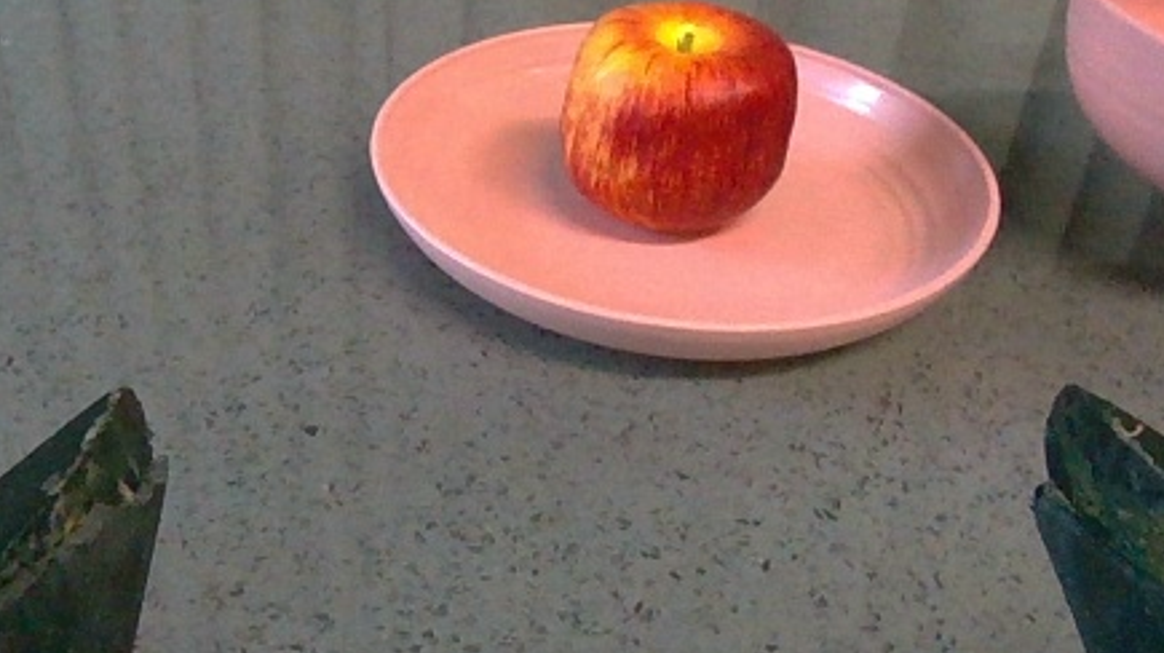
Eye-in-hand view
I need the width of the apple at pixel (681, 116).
Maybe 6.8 cm.
